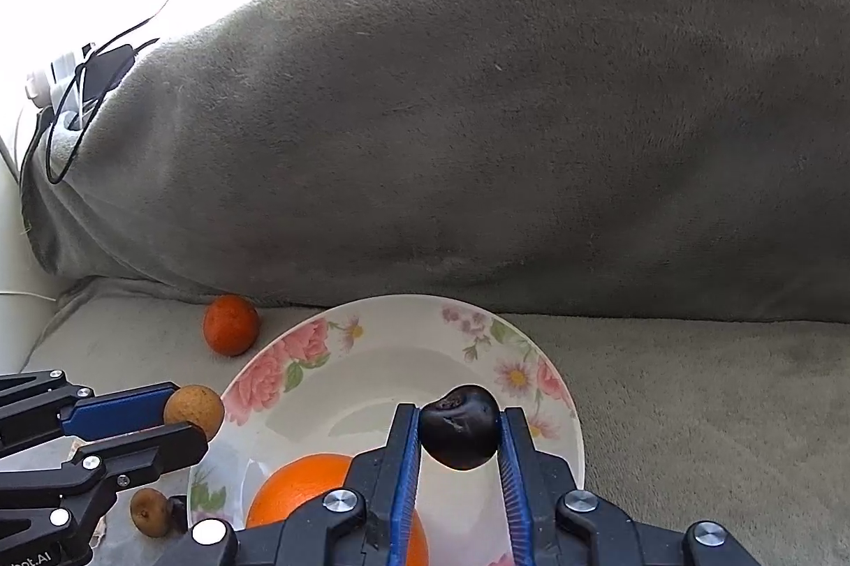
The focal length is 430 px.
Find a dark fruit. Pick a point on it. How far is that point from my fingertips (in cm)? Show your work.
Where the fingertips would meet: pixel (457, 429), depth ≈ 12.9 cm
Dark fruit: pixel (460, 437), depth ≈ 10.9 cm
Forward = object depth - fingertip depth = 10.9 - 12.9 = -2.0 cm
Right of the fingertips ≈ 0.1 cm
Down from the fingertips ≈ -0.3 cm
Distance = sqrt(forward^2 + right^2 + down^2) = sqrt((-2.0)^2 + 0.1^2 + (-0.3)^2) = 2.0 cm
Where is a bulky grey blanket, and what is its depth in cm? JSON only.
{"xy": [591, 135], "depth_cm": 15.2}
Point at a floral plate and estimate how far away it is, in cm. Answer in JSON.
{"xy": [541, 373], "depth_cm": 17.5}
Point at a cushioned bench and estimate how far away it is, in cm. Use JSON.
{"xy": [765, 428], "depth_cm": 15.7}
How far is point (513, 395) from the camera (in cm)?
18.1
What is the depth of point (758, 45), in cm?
10.0
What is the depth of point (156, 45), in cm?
15.8
